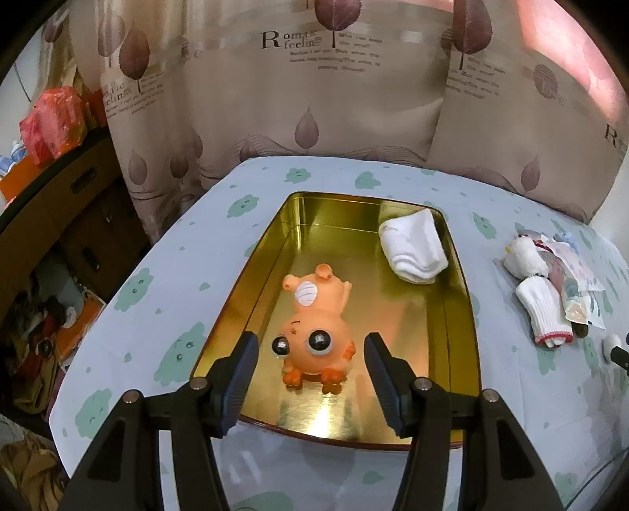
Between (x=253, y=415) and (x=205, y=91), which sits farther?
(x=205, y=91)

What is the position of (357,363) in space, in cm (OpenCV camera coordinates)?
(3.7, 7.2, 17.7)

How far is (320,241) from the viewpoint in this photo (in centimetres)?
27.9

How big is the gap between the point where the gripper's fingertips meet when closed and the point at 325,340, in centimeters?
1.6

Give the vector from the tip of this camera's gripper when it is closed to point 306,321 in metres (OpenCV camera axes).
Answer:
(-0.002, -0.002, 0.024)

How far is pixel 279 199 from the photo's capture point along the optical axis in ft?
1.179

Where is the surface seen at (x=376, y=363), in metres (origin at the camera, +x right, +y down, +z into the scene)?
(0.028, 0.039, 0.094)

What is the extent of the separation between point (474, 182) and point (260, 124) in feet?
1.557

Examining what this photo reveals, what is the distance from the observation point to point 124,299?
0.737 ft

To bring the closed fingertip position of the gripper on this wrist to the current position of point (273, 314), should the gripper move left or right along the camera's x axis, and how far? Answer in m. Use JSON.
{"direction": "left", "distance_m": 0.033}

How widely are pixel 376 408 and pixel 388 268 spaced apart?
144mm

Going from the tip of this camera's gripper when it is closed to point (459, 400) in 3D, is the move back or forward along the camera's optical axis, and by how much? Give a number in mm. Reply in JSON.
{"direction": "back", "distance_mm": 64}

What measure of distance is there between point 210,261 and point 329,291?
161mm

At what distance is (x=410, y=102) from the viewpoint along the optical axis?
0.335 metres

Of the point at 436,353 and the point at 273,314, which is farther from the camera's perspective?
the point at 273,314

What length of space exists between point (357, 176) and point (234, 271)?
28.6 cm

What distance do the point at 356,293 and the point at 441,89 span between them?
402 millimetres

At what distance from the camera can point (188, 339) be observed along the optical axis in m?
0.192

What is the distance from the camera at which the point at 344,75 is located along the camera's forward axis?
32.1 centimetres

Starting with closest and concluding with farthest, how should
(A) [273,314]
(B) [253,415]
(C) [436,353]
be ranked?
(B) [253,415] < (C) [436,353] < (A) [273,314]

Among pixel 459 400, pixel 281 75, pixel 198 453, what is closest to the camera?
pixel 198 453

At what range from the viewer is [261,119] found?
433mm

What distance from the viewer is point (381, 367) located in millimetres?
88

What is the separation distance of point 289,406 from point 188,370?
88 millimetres

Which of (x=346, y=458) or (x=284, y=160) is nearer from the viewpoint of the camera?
(x=346, y=458)

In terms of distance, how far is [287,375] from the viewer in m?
0.159

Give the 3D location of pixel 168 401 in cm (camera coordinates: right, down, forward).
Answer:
(-5.2, 4.8, 6.8)
